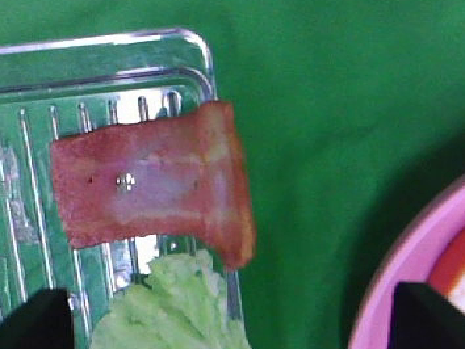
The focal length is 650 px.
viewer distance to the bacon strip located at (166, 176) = 24 cm
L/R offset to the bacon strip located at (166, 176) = left 2 cm
